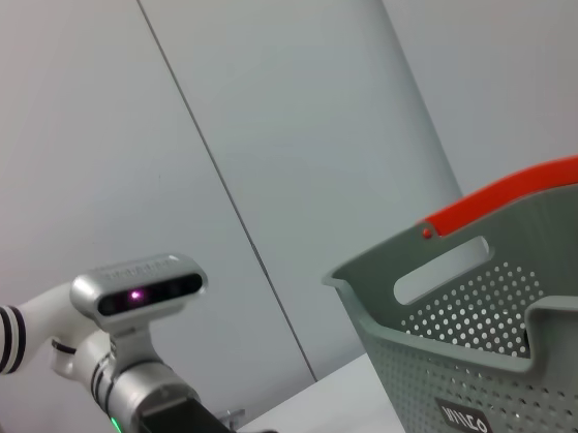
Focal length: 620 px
The spot at pixel x=512, y=427 is at a depth of 34 cm.
The spot at pixel x=3, y=30 is at a depth of 79 cm.
The spot at pixel x=375, y=379 is at a depth of 78 cm.
The spot at pixel x=71, y=187 is at a depth of 81 cm.
The spot at pixel x=373, y=116 is at a depth of 93 cm.
The spot at pixel x=552, y=319 is at a depth of 27 cm.
The range from the camera to the spot at pixel x=385, y=360 is 47 cm.
Measured in 3D, the distance from the spot at pixel x=552, y=319 to the spot at pixel x=512, y=427 is 10 cm.
